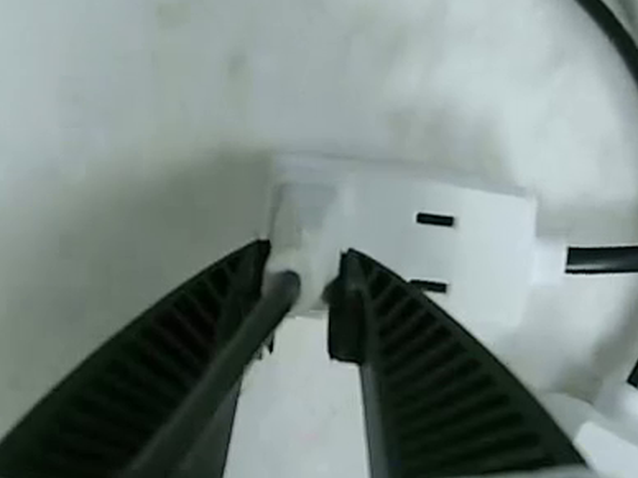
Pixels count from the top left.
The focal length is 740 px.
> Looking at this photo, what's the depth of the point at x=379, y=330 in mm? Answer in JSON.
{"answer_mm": 113}
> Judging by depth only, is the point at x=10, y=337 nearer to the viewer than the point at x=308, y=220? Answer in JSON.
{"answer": false}
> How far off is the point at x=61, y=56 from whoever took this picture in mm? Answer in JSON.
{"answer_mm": 152}
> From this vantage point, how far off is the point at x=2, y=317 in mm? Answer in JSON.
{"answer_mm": 156}
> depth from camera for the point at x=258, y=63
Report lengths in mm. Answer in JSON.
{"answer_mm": 152}
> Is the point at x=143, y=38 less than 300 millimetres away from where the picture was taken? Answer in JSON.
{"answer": true}
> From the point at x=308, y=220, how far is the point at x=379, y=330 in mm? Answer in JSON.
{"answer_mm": 28}
